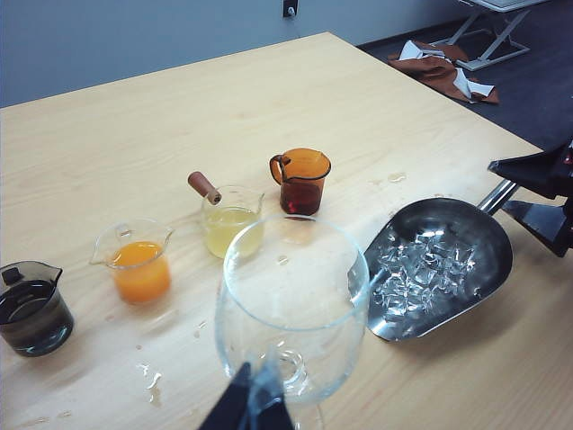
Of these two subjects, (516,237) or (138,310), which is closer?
(138,310)

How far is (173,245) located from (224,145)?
0.624ft

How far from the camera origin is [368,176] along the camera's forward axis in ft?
1.79

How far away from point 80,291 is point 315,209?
0.26 meters

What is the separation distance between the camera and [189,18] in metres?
1.78

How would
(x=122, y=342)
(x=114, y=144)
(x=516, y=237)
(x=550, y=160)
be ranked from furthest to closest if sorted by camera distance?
(x=114, y=144)
(x=516, y=237)
(x=550, y=160)
(x=122, y=342)

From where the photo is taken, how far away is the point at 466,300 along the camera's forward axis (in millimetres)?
393

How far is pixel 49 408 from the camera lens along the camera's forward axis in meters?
0.32

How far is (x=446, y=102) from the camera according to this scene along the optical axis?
2.323 feet

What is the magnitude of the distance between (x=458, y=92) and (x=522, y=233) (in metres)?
2.07

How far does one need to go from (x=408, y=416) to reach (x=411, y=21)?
293.6 centimetres

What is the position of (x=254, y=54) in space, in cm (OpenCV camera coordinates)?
(-6.2, -30.8, 78.8)

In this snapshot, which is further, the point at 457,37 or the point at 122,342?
the point at 457,37

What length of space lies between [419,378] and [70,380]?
0.29 m

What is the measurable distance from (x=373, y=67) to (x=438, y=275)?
1.655 ft

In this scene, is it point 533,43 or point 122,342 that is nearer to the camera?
point 122,342

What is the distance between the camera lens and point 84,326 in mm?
368

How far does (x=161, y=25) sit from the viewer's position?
1719 mm

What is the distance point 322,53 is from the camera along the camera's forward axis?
0.81 m

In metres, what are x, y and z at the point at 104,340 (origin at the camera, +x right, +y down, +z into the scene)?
(-0.158, 0.109, 0.360)

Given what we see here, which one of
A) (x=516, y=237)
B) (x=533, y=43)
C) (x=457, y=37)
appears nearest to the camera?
(x=516, y=237)

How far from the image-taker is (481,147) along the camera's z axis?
2.017 feet

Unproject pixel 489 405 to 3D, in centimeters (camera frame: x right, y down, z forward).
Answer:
(17.0, 15.9, 33.9)
